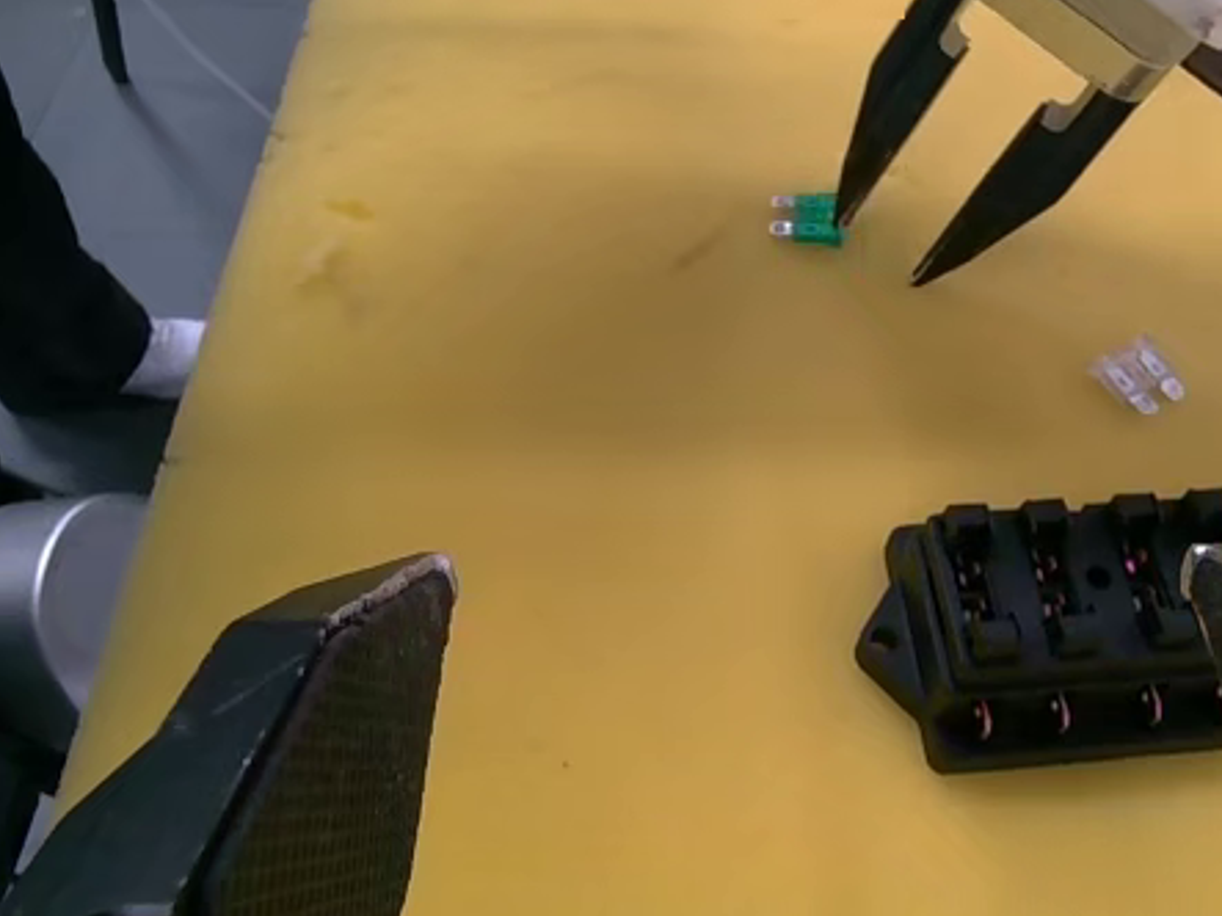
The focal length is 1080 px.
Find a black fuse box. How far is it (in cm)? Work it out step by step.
Position in the image: (1033, 630)
Edge pixels: (1040, 500), (1056, 759)
Apparent size = sqrt((1056 - 1040)^2 + (759 - 500)^2) = 259 px
Actual size: about 4.9 cm
Distance from the camera = focal length * actual size / apparent size = 1080 * 4.9 / 259 = 20.4 cm
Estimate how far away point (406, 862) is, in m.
0.088
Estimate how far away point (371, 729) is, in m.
0.079
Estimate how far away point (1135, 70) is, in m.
0.190
